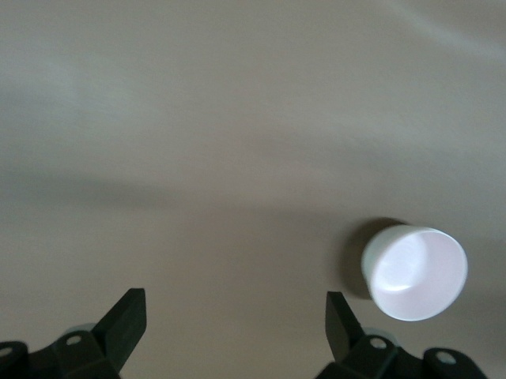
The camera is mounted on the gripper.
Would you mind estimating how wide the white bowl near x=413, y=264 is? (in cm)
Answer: It's about 12.3 centimeters across.
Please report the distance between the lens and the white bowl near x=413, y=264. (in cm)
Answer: That's 39.4 centimeters.
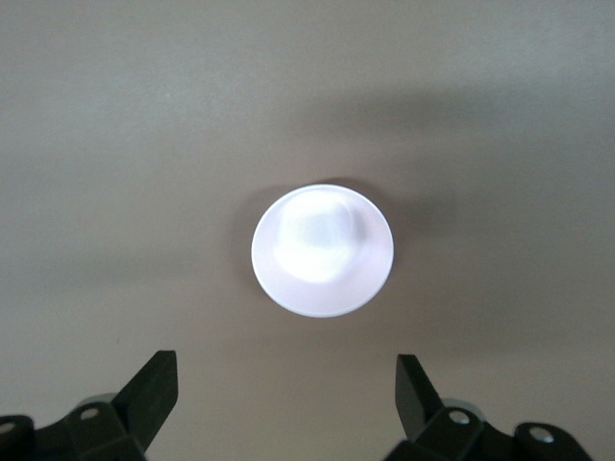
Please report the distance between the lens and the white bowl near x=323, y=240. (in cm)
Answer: That's 34.5 centimeters.
